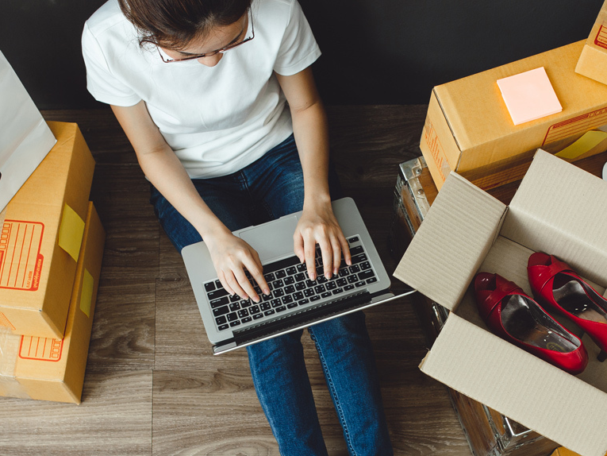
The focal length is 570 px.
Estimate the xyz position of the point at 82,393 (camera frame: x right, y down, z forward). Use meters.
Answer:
(-0.53, 0.39, 1.36)

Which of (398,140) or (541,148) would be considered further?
(398,140)

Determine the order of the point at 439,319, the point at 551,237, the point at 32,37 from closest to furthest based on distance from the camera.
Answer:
the point at 551,237, the point at 439,319, the point at 32,37

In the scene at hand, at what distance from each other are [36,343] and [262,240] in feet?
1.83

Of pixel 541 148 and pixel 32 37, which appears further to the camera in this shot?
pixel 32 37

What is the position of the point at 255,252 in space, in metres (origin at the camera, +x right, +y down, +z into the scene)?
(-0.09, 0.05, 1.09)

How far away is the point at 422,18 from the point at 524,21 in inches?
9.5

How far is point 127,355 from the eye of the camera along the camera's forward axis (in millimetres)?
1394

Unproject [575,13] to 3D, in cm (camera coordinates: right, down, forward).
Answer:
(63, -50, 135)

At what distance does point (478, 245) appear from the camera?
905mm

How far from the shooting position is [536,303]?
0.96 metres

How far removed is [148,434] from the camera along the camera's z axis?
132 centimetres

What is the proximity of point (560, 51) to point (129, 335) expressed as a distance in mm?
1125

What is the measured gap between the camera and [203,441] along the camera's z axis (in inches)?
52.0

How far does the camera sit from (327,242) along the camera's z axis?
1070 mm

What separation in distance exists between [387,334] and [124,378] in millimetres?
649

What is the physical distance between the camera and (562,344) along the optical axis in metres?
0.95

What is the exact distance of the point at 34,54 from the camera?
1.46 m

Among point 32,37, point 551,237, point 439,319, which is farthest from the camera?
point 32,37

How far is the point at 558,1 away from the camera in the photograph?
1322mm

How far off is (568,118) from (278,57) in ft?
1.70

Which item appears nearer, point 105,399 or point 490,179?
point 490,179

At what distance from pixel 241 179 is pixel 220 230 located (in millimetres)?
210
